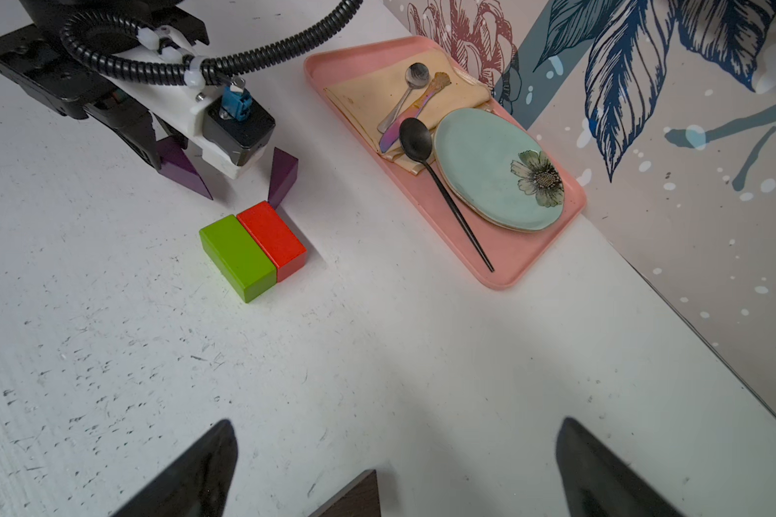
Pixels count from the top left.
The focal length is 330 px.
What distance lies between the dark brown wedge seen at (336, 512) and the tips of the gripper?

16.0 centimeters.

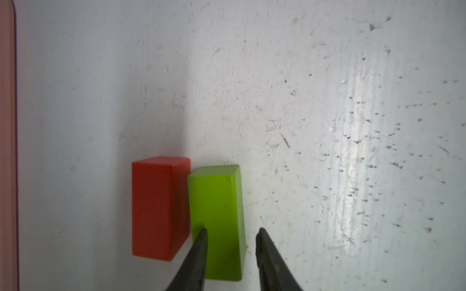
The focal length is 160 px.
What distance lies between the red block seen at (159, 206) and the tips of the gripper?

4.9 centimeters.

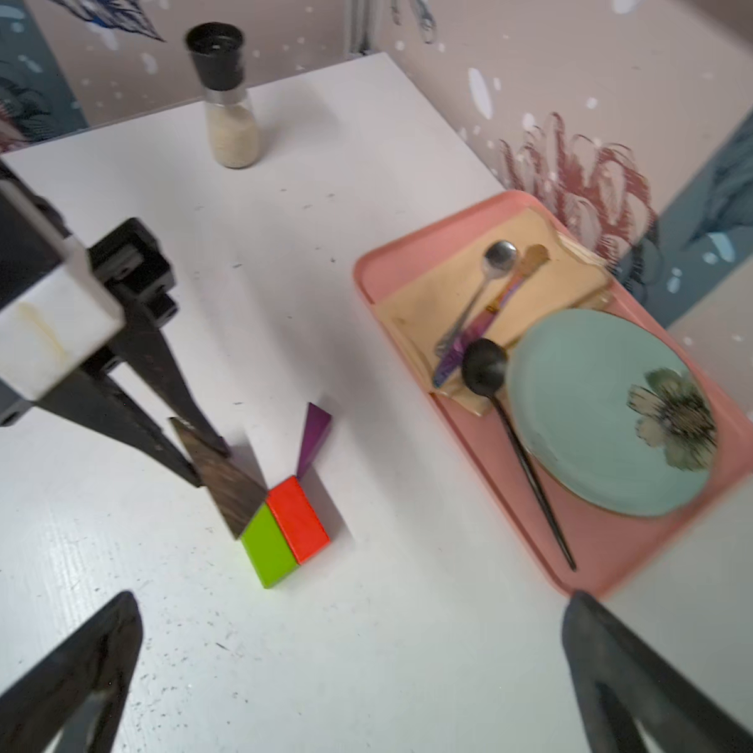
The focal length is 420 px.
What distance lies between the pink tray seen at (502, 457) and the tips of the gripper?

33.6 centimeters.

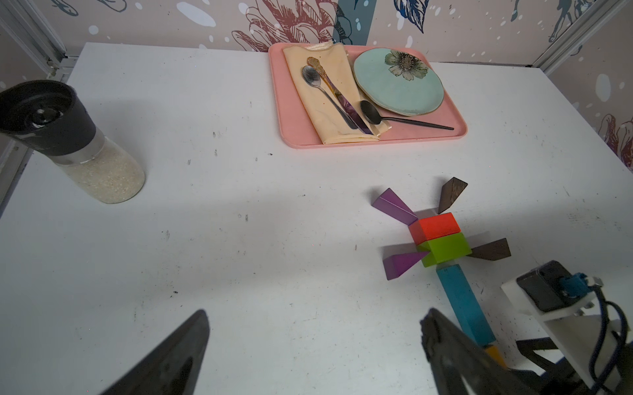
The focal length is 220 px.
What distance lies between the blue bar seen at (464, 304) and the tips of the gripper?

29.1 centimeters.

